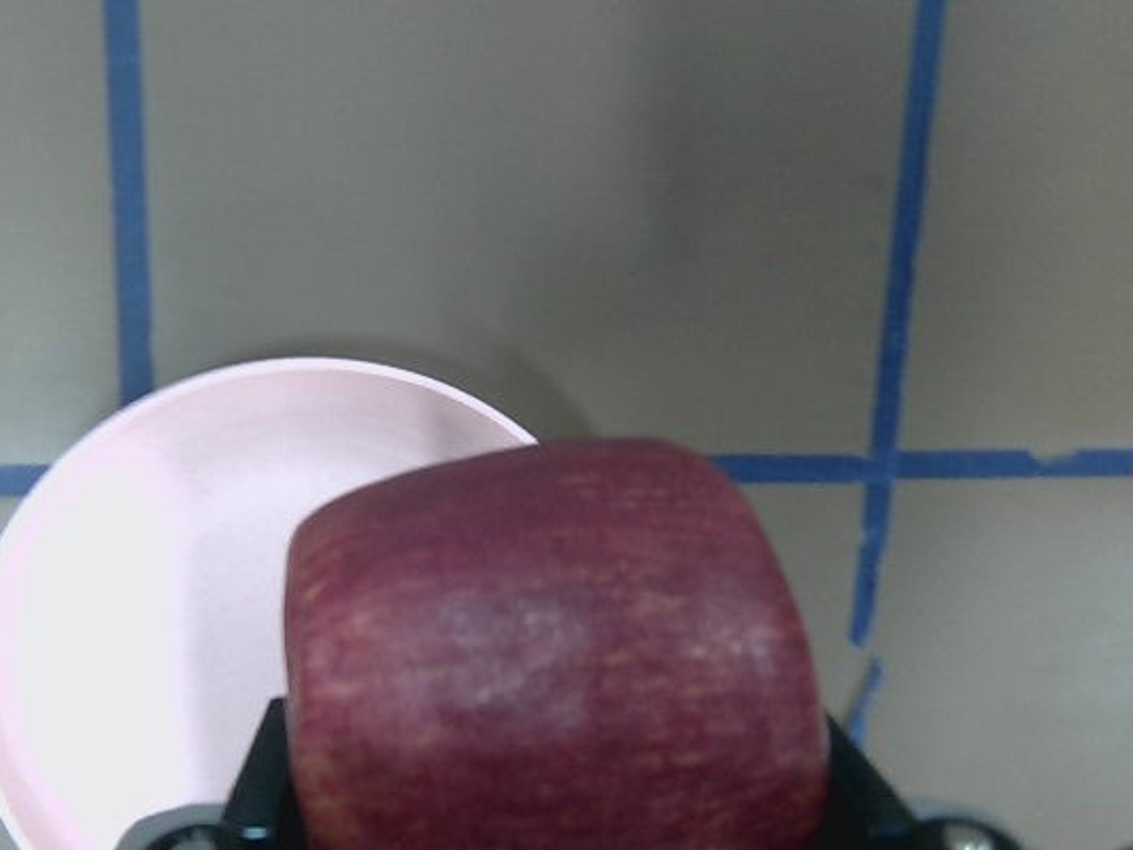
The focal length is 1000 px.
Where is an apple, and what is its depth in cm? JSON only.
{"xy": [560, 723], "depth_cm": 10.6}
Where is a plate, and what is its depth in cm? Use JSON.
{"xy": [124, 642], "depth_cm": 30.7}
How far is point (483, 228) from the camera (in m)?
0.302
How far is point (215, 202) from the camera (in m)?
0.292
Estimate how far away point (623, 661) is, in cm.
10.9
